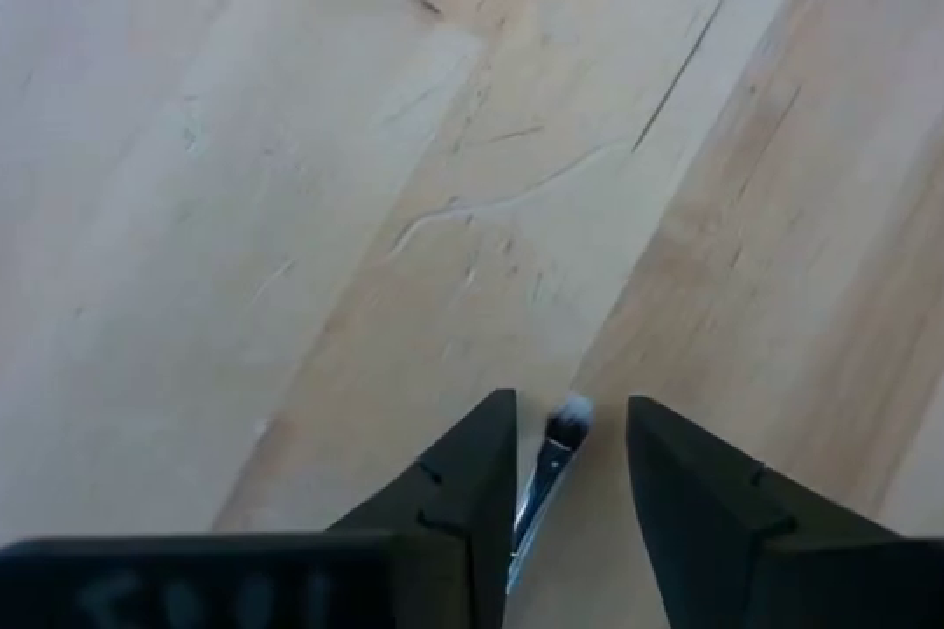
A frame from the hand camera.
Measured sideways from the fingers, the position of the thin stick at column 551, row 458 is 5 mm left.
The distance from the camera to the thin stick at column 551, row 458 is 101 mm.
